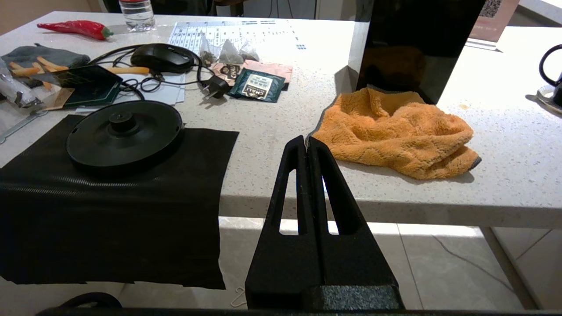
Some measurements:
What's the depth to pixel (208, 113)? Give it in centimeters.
41.8 cm
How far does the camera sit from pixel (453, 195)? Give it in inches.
12.3 in
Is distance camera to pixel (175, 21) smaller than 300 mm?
nope
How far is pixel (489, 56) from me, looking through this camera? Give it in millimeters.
596 mm
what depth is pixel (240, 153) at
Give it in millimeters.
352 mm
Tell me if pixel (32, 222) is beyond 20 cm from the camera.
yep
